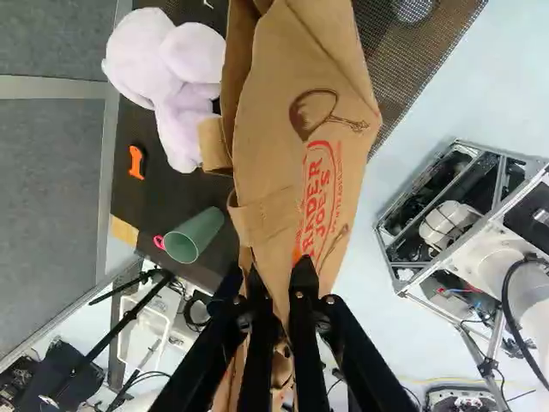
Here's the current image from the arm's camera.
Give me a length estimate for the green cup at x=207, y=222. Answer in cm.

16.9 cm

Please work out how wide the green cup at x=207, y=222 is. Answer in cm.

7.8 cm

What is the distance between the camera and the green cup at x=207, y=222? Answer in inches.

21.2 in

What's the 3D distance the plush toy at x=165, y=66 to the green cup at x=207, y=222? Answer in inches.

13.3 in

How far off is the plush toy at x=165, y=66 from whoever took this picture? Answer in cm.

31.2 cm

